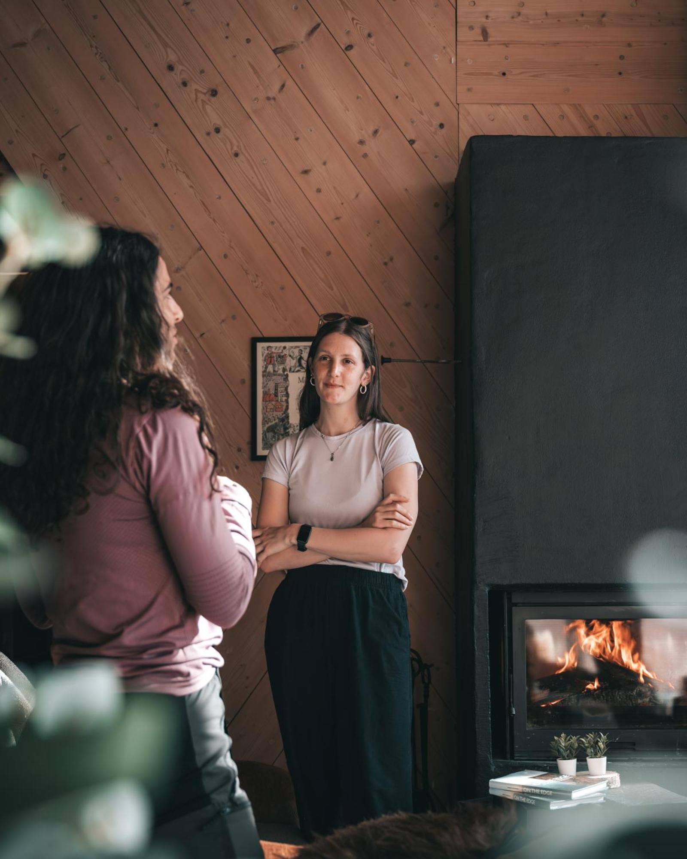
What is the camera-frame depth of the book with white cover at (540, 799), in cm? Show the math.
Edges: (489, 794), (605, 798)
Actual size parallel to the image plane ≈ 30.1 cm
Size in pixels = √((605 - 489)² + (798 - 794)²) = 116 px
Focal length ≈ 790 px
Distance from the camera = focal length · actual size / size in pixels = 790 · 30.1 / 116 = 205.0 cm
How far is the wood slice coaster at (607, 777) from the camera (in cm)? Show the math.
Edges: (576, 776), (620, 776)
Actual size parallel to the image plane ≈ 12.2 cm
Size in pixels = 620 - 576 = 44 px
Distance from the camera = focal length · actual size / size in pixels = 790 · 12.2 / 44 = 219.0 cm
